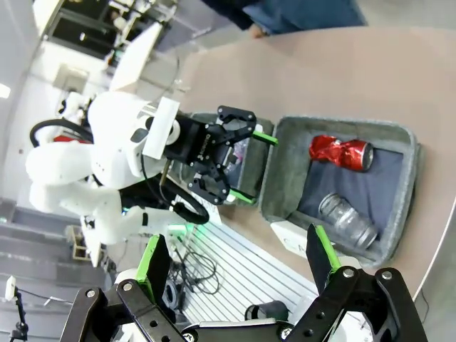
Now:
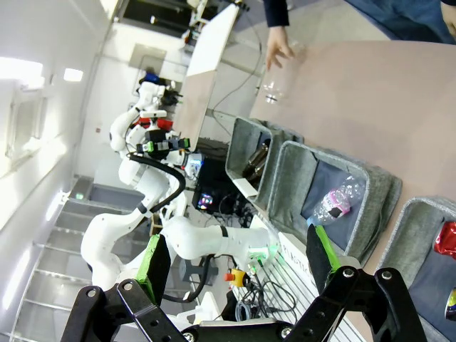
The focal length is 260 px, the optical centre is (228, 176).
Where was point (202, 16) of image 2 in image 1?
[127, 38]
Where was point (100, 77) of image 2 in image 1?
[26, 96]
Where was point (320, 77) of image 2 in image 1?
[222, 70]
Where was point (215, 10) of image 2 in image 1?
[139, 32]
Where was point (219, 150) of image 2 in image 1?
hidden
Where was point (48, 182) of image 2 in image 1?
out of view
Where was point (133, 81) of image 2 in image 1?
[56, 102]
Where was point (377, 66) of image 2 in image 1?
[264, 54]
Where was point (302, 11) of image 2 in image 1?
[219, 32]
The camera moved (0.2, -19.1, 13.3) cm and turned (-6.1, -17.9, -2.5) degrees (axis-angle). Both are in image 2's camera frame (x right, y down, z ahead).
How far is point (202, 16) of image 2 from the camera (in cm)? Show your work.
Match in image 1: (127, 38)
Lens distortion: too large to triangulate
Depth ≈ 398.8 cm
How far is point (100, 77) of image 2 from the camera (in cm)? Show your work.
Match in image 1: (26, 96)
Lens distortion: too large to triangulate
Depth ≈ 454.7 cm
